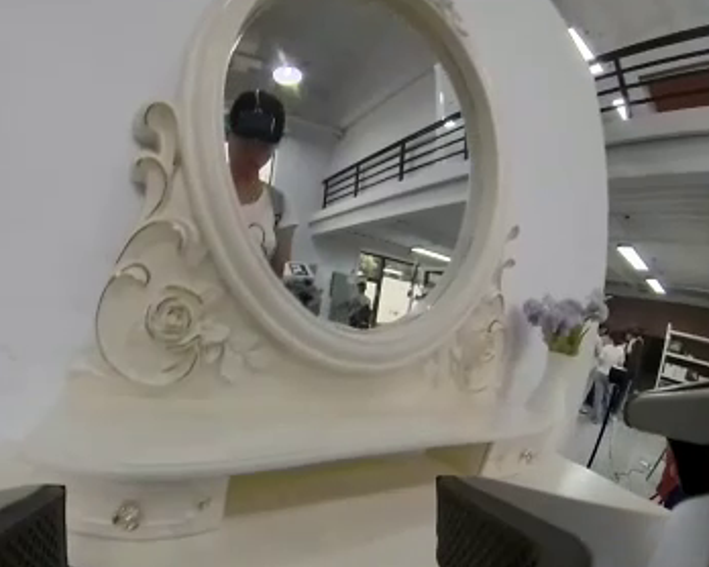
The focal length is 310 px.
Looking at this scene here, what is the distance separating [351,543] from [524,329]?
61.5cm

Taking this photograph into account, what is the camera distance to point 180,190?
28.4cm

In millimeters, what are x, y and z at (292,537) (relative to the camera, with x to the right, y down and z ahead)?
(-45, 244, 235)

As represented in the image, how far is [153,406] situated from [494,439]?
0.442m

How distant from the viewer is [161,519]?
0.175 m

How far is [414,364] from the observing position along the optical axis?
47.3 cm

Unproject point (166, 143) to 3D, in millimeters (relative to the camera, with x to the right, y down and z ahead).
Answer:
(-185, -155, 271)

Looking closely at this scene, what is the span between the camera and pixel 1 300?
0.200 m

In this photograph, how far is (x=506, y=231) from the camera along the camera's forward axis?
1.863ft

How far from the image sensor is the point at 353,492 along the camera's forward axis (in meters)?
0.337

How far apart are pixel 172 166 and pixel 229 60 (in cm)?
15.0

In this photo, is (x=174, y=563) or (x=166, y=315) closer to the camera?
(x=174, y=563)

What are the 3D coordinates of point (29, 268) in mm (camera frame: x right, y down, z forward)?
(-355, -33, 222)

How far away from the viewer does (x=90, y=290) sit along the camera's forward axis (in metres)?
0.263

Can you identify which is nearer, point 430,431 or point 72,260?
point 72,260

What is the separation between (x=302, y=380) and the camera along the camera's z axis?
1.232 ft

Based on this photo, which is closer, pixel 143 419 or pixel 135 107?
pixel 143 419

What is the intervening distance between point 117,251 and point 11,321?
15.9 centimetres

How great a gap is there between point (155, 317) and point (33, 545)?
254 millimetres

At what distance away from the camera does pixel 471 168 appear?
577 mm

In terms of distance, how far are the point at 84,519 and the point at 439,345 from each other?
0.497 m
